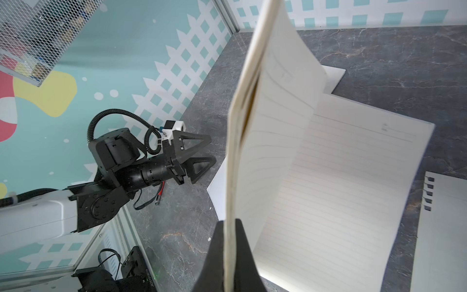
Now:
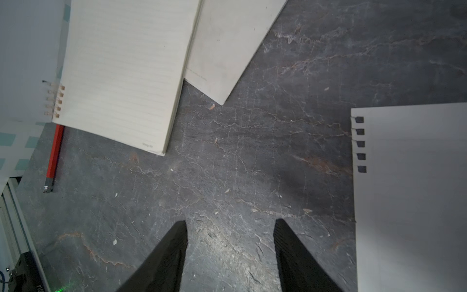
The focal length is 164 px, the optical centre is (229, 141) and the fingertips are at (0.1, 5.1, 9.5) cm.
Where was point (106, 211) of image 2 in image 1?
[202, 219]
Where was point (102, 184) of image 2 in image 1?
[199, 201]
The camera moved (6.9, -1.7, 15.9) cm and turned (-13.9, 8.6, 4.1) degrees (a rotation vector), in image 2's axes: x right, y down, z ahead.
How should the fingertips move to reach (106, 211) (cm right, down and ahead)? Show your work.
Match in image 1: (202, 219)
Lens distortion: small
With the camera's turn undone = (202, 219) rotated by (13.9, -8.6, -4.1) degrees = (183, 179)
Shift in x = 183 - 106 = 77 px
Pixels from centre = 183 - 229 = -46 px
Depth = (focal length * move right - pixels from centre * move ahead) / shift = (164 * 6.9 - (-46) * 15.9) / 77 = (1131.6 - (-731.4)) / 77 = 1863 / 77 = 24.2 cm
Right of the camera: about -18.3 cm
Down from the camera: about 9.7 cm
From the fingertips = (right, down, depth) - fingertips = (-18.3, 9.7, 24.2) - (0.1, 5.1, 9.5) = (-18.4, 4.6, 14.7) cm
Would closing now pinch that exact spot? no
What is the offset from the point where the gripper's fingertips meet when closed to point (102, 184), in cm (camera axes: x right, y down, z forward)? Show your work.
Match in image 1: (199, 201)
Lens distortion: small
With the camera's turn undone = (199, 201) rotated by (13.9, -8.6, -4.1) degrees = (178, 163)
Shift in x = 178 - 102 = 76 px
Pixels from centre = 178 - 229 = -51 px
Depth = (focal length * move right - pixels from centre * move ahead) / shift = (164 * 6.9 - (-51) * 15.9) / 76 = (1131.6 - (-810.9)) / 76 = 1942.5 / 76 = 25.6 cm
Right of the camera: about -20.0 cm
Down from the camera: about 6.2 cm
From the fingertips = (right, down, depth) - fingertips = (-20.0, 6.2, 25.6) - (0.1, 5.1, 9.5) = (-20.1, 1.1, 16.1) cm
Would closing now pinch that exact spot? no
